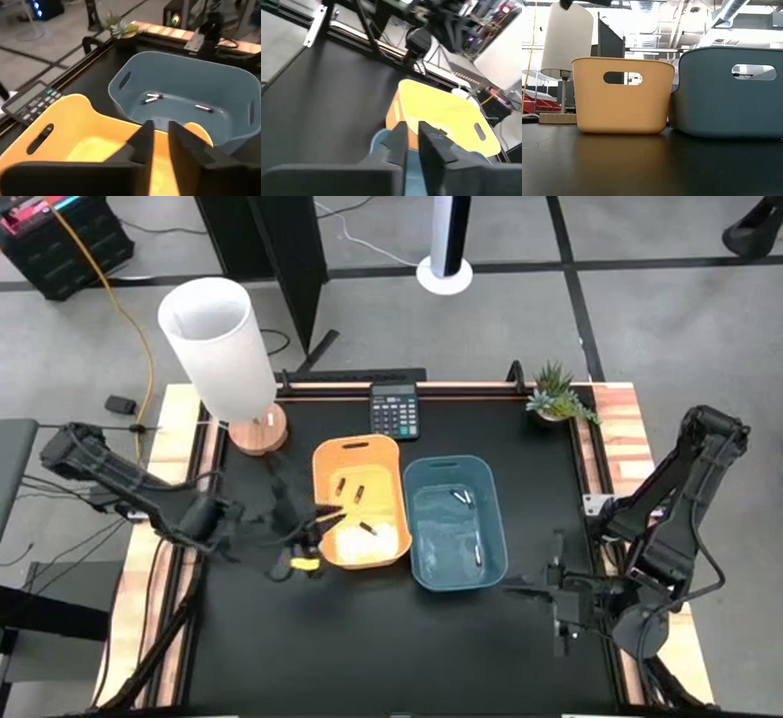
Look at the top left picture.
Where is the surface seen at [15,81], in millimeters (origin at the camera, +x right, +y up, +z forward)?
(-1256, 182, 2025)

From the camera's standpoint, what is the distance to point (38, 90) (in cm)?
51.0

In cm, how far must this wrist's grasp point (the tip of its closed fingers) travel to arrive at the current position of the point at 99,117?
27.9

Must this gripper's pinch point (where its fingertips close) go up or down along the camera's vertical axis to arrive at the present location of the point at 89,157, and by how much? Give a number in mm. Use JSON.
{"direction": "down", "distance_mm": 107}

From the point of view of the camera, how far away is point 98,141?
40.5cm

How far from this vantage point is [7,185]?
1.46 inches

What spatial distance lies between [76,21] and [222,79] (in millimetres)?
3250

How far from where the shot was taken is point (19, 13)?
132.74 inches

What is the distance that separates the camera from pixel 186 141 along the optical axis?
0.246ft

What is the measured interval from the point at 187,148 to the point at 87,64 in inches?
24.89

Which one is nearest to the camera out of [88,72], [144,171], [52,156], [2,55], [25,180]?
[25,180]

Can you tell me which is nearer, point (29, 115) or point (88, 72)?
point (29, 115)

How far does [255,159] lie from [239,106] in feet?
0.39

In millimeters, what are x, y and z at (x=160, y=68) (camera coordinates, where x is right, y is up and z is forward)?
(79, 76, 459)

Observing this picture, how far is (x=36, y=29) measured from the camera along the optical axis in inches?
117.53

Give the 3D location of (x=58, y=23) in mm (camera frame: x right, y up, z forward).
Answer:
(-1240, 1278, 3130)

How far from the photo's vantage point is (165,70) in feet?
1.49

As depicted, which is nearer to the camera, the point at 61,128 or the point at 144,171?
the point at 144,171

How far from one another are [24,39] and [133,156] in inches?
127.02

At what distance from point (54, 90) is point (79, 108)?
0.647ft

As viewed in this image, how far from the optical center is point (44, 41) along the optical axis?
2.67 meters

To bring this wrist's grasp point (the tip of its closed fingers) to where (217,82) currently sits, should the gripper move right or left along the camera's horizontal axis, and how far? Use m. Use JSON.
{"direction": "right", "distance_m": 0.194}

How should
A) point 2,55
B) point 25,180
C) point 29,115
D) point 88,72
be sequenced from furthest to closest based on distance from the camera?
point 2,55 > point 88,72 > point 29,115 > point 25,180

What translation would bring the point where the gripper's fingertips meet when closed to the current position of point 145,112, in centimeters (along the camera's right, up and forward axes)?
(2.2, -1.8, 36.1)

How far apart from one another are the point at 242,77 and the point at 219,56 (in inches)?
9.55

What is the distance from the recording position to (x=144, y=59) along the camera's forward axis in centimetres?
45.7
